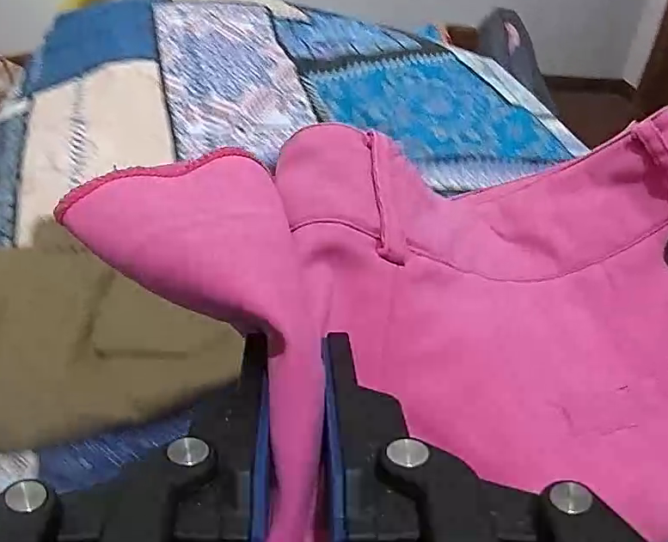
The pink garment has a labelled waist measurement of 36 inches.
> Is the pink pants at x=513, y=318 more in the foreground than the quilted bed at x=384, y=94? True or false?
True.
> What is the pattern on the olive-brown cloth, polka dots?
It has no polka dots; it's plain.
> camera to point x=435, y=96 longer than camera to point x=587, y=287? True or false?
True.
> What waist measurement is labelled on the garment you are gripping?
36 inches
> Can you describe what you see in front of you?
My black gripper is around a fold of a pink garment with belt loops. Beneath it is a patchwork cover in blue, white and cream, with an olive-brown cloth item lying to the left. A pale wall is visible in the background.
